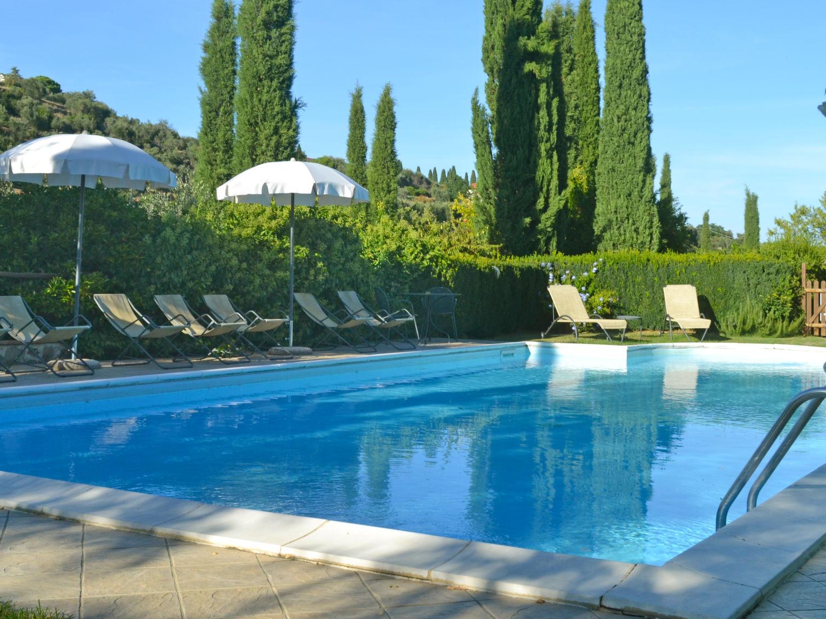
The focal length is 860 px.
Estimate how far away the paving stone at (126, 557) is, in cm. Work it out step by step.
Edge pixels: (85, 560), (168, 554)
Real size ≈ 30.7 cm
Size in pixels = sqrt((168 - 85)^2 + (560 - 554)^2) = 83 px
Distance from the camera = focal length * real size / size in pixels = 860 * 30.7 / 83 = 318.1 cm
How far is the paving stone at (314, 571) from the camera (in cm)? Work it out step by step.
Edge pixels: (263, 571), (357, 572)
Real size ≈ 33.5 cm
Size in pixels = sqrt((357 - 263)^2 + (572 - 571)^2) = 94 px
Distance from the camera = focal length * real size / size in pixels = 860 * 33.5 / 94 = 306.5 cm
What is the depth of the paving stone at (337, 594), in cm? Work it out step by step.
Edge pixels: (277, 598), (377, 598)
Real size ≈ 32.5 cm
Size in pixels = 377 - 277 = 100 px
Distance from the camera = focal length * real size / size in pixels = 860 * 32.5 / 100 = 279.5 cm
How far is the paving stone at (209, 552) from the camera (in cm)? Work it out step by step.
Edge pixels: (168, 546), (257, 562)
Real size ≈ 34.1 cm
Size in pixels = sqrt((257 - 168)^2 + (562 - 546)^2) = 90 px
Distance from the camera = focal length * real size / size in pixels = 860 * 34.1 / 90 = 325.8 cm
